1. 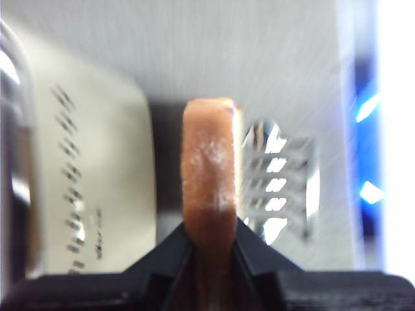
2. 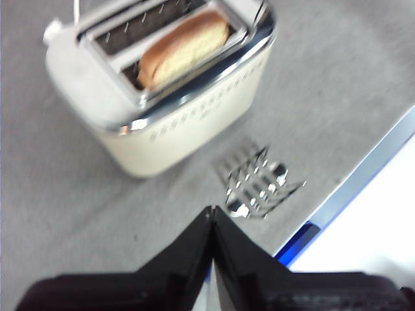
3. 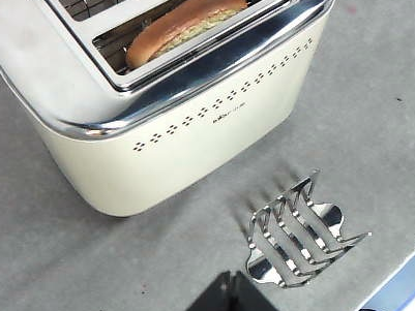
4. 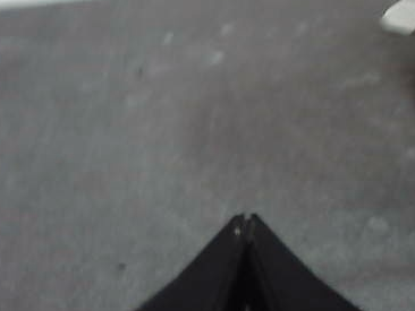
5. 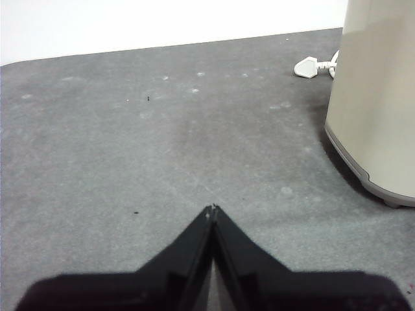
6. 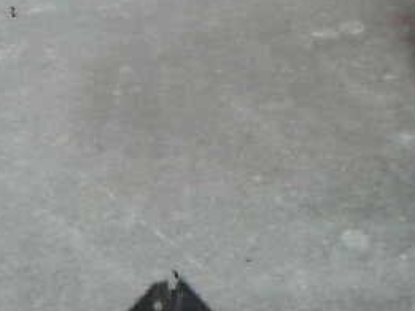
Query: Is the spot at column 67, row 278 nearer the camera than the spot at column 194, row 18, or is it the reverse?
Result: spot at column 67, row 278
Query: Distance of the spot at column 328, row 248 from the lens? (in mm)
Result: 285
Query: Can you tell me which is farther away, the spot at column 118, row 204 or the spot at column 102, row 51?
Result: spot at column 102, row 51
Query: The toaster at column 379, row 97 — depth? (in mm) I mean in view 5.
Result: 224
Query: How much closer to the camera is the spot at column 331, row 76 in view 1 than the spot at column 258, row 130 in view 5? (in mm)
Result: 105
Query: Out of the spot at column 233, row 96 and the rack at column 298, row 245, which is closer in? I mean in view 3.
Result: spot at column 233, row 96
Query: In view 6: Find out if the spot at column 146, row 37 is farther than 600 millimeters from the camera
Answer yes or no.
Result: no
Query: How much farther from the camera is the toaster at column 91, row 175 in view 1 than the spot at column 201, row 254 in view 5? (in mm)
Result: 94
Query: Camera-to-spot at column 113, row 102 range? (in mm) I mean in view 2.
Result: 290
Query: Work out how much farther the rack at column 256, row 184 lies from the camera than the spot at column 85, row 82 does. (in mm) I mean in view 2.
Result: 161
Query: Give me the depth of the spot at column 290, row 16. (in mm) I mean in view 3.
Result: 342
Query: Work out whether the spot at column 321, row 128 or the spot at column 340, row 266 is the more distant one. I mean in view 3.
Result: spot at column 321, row 128
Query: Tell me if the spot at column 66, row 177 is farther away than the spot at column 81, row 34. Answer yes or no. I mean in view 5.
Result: no
